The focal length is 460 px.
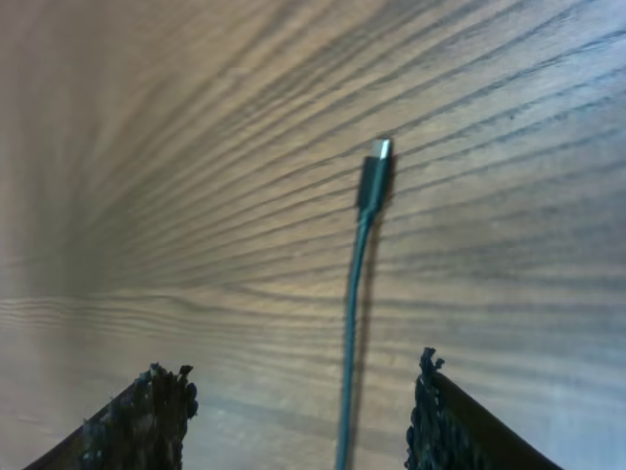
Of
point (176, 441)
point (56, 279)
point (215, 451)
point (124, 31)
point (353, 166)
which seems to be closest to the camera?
point (176, 441)

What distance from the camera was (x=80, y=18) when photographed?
289mm

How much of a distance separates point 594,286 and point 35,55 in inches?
15.39

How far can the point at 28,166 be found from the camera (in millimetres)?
398

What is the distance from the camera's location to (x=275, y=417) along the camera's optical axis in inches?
10.13

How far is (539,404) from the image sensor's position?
6.33 inches

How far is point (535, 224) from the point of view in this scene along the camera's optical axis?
14.8 cm

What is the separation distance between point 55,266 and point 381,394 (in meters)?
0.338

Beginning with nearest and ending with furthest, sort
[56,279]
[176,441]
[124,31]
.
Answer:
[176,441]
[124,31]
[56,279]

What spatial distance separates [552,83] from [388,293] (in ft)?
0.315

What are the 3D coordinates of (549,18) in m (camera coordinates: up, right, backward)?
(0.063, 0.069, -0.132)

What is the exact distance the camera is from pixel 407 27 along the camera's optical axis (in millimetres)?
158

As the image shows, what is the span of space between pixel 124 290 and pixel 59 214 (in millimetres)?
103

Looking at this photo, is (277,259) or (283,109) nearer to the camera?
(283,109)

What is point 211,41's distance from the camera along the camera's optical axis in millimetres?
219

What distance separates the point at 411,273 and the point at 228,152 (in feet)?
0.365

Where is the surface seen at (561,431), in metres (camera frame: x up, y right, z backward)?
(-0.067, 0.086, -0.158)

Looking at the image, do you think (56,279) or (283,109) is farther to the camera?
(56,279)

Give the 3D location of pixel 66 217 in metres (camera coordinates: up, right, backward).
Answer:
(0.014, -0.203, -0.371)

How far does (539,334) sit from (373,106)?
0.328ft

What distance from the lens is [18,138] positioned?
1.304 feet

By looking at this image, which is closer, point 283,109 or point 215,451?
point 283,109

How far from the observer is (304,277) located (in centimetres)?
21.7
